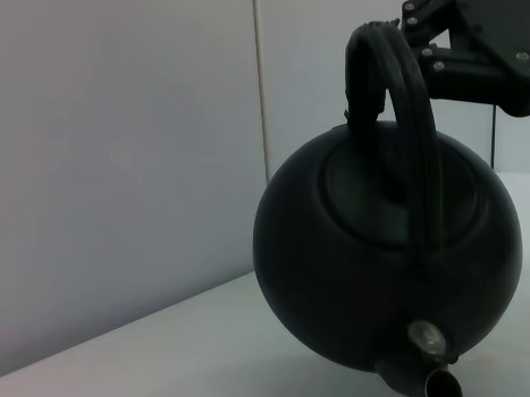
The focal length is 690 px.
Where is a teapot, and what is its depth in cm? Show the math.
Location: (387, 245)
Edge pixels: (293, 155), (519, 276)
Apparent size = sqrt((519 - 293)^2 + (276 - 155)^2) = 256 px
Real size: about 10.9 cm
Distance from the camera = focal length * real size / apparent size = 690 * 10.9 / 256 = 29.4 cm
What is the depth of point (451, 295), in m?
0.270
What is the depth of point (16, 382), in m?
0.408
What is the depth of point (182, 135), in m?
0.489
